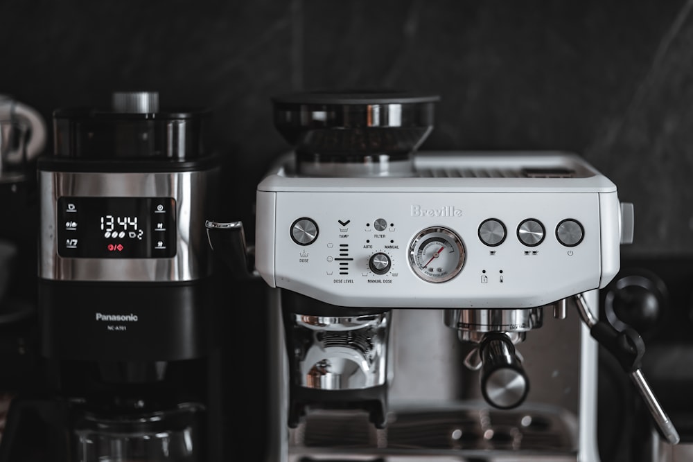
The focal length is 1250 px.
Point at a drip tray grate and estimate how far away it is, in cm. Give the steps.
Location: (437, 431)
Edges: (292, 433), (574, 429)
Apparent size = √((574 − 292)² + (433 − 429)²) = 282 px
True size ≈ 27.2 cm
Distance from the camera = focal length × true size / apparent size = 1250 × 27.2 / 282 = 120.6 cm
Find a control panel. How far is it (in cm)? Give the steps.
Location: (439, 246)
Edges: (256, 246), (616, 246)
Apparent size = 616 − 256 = 360 px
True size ≈ 30.5 cm
Distance from the camera = focal length × true size / apparent size = 1250 × 30.5 / 360 = 105.9 cm
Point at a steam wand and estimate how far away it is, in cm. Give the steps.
Location: (628, 361)
Edges: (581, 294), (679, 439)
Apparent size = √((679 − 581)² + (439 − 294)²) = 175 px
True size ≈ 14.9 cm
Distance from the camera = focal length × true size / apparent size = 1250 × 14.9 / 175 = 106.4 cm
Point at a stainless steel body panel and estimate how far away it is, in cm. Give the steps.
Location: (127, 187)
Edges: (40, 226), (202, 226)
Apparent size = 202 − 40 = 162 px
True size ≈ 14.4 cm
Distance from the camera = focal length × true size / apparent size = 1250 × 14.4 / 162 = 111.1 cm
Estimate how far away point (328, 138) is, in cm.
111.9
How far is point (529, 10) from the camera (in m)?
1.339
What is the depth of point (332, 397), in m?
1.092
